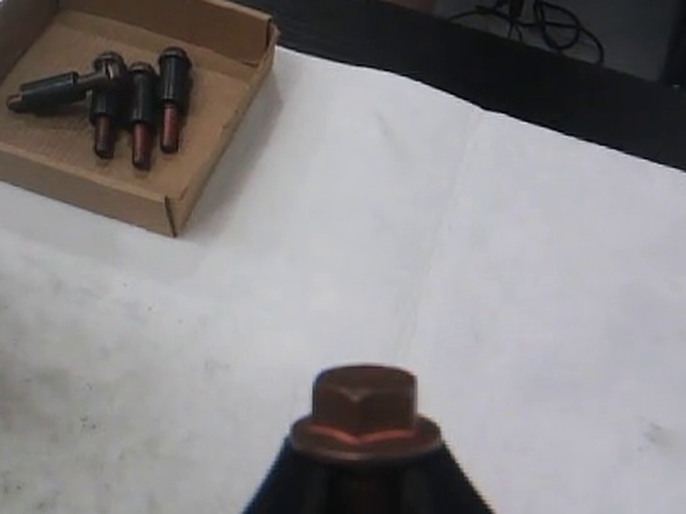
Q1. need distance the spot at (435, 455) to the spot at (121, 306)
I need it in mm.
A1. 378 millimetres.

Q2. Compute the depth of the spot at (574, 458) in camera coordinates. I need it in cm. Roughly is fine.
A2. 43 centimetres.

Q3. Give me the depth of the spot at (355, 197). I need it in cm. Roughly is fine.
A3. 51 centimetres.

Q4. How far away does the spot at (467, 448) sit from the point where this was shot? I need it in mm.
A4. 432 millimetres.

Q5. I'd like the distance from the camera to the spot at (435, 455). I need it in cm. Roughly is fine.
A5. 11 centimetres.

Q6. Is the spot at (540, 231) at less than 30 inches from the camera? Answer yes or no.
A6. Yes.

